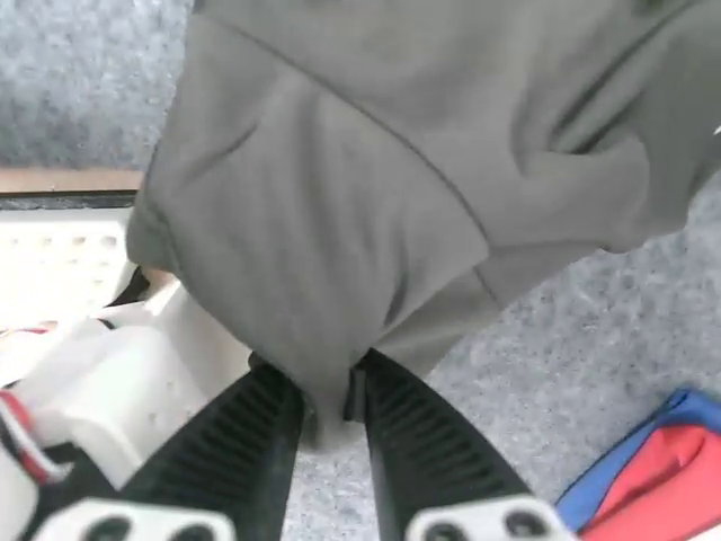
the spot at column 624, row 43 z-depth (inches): 5.9
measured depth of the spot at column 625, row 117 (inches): 6.2
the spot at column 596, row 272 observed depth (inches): 7.5
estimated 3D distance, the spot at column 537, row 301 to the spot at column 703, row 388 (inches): 3.4
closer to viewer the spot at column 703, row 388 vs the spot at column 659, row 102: spot at column 659, row 102
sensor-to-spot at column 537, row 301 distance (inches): 7.7
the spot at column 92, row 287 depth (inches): 6.8
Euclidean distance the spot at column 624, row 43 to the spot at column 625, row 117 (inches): 0.9
